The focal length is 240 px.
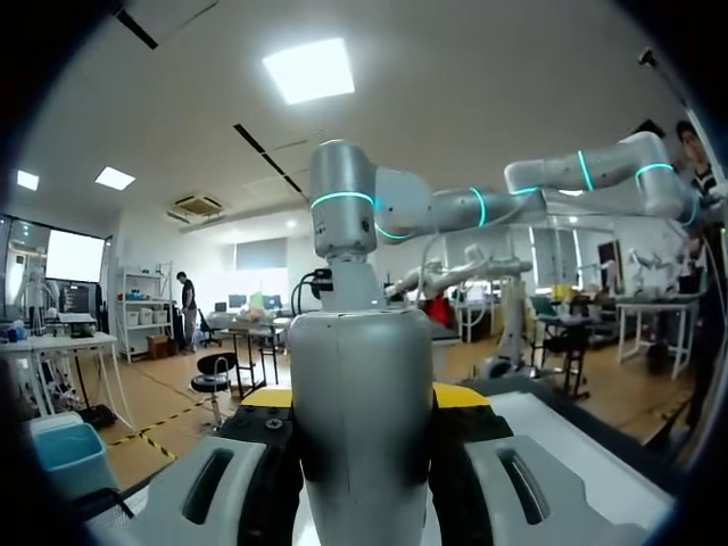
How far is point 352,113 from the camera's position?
1836 mm

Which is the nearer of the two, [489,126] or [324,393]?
[324,393]

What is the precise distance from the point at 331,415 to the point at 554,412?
1.556 feet

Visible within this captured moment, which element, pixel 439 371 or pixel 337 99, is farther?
pixel 337 99

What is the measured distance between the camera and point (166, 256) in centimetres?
351.8

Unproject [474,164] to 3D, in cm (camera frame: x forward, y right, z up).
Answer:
(270.3, 139.4, 155.0)

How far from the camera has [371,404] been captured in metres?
0.067

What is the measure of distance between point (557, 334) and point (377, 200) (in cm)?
246.8

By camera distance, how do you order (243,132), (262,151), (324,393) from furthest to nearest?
(262,151) → (243,132) → (324,393)

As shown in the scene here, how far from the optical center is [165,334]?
10.545 feet

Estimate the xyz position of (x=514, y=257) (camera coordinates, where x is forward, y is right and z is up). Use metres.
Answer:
(1.685, 1.169, 0.191)

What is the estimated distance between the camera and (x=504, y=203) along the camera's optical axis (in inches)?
18.14

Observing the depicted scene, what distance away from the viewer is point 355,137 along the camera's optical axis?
87.59 inches

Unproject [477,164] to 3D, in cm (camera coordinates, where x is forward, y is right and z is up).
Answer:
(268.7, 142.0, 154.7)

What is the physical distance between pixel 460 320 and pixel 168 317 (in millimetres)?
5632

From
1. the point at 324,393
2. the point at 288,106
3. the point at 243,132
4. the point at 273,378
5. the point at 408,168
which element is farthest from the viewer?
the point at 408,168

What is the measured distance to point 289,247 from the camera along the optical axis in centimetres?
474.1

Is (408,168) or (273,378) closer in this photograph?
(273,378)

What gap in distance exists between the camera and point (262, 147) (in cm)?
216.1

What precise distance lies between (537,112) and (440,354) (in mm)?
2409

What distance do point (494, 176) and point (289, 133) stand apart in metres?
2.810

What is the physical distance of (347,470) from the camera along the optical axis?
6.5cm

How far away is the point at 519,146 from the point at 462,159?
2.577 ft
